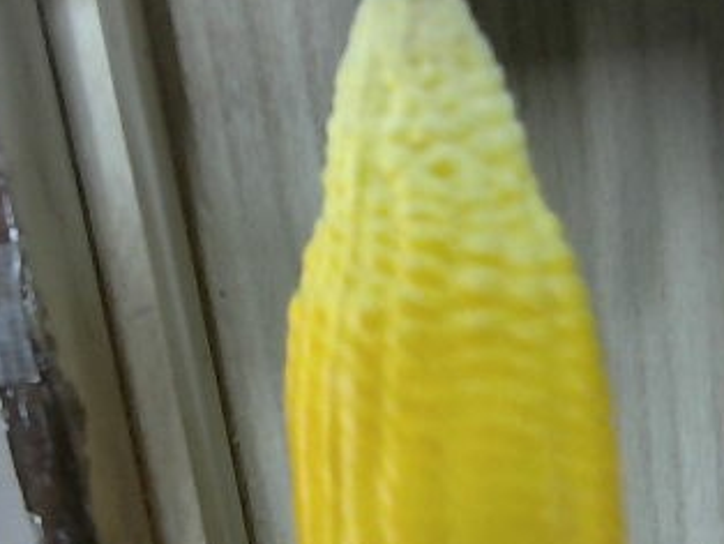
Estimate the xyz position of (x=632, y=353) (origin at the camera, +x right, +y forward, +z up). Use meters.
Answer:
(0.059, 0.232, -0.018)

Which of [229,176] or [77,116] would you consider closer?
[77,116]

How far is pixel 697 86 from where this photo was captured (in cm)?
21.8

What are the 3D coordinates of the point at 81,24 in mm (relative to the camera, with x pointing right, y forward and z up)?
(-45, 173, 40)

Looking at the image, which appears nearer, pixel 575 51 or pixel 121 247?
pixel 121 247

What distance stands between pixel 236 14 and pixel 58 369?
0.085 meters

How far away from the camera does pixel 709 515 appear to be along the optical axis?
0.787ft

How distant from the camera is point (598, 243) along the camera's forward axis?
22.6cm

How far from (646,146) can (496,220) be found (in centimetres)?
8.4

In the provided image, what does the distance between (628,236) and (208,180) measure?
8.8 centimetres

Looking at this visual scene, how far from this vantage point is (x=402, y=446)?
149mm

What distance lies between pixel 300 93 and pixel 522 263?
80 mm

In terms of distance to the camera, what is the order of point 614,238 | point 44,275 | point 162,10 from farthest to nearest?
1. point 614,238
2. point 162,10
3. point 44,275

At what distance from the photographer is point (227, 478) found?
0.218 metres

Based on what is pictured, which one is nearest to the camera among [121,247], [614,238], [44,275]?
[44,275]

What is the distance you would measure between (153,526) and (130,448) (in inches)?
0.61

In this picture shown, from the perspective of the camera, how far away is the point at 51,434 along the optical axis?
157mm

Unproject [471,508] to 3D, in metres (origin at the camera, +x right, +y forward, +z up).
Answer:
(0.015, 0.148, -0.033)

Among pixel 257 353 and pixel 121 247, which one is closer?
pixel 121 247

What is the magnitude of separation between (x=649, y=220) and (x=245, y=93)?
88 mm

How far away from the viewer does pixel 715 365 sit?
0.231 meters

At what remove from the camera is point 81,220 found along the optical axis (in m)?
0.175

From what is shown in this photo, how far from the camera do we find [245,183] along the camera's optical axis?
0.708ft
